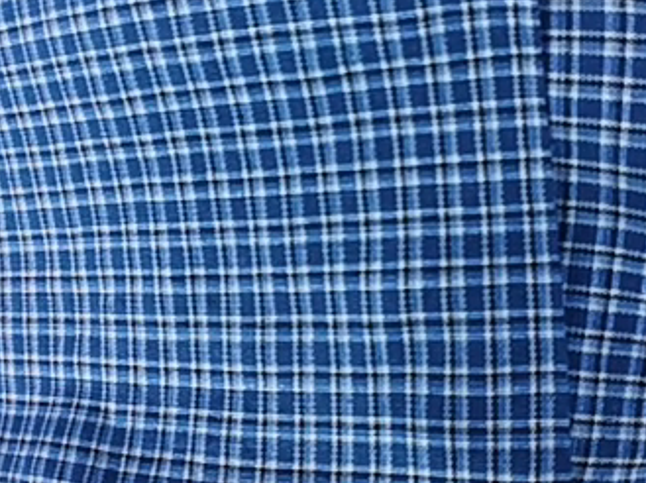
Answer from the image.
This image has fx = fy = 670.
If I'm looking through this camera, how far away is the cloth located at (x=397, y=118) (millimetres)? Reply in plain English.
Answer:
Seen from the camera, the cloth located at (x=397, y=118) lies at a depth of 111 mm.
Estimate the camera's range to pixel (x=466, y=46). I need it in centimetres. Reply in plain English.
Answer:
Pixel (x=466, y=46) is at a depth of 10.2 cm.
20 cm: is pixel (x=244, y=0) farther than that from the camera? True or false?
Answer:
False
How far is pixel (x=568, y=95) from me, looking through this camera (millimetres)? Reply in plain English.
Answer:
Measured from the camera, pixel (x=568, y=95) is 102 mm away.
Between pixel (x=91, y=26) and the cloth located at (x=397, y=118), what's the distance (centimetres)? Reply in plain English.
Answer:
The distance from pixel (x=91, y=26) to the cloth located at (x=397, y=118) is 6.0 cm.
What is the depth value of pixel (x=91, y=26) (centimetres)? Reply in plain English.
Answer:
The range from the camera to pixel (x=91, y=26) is 11.7 cm.
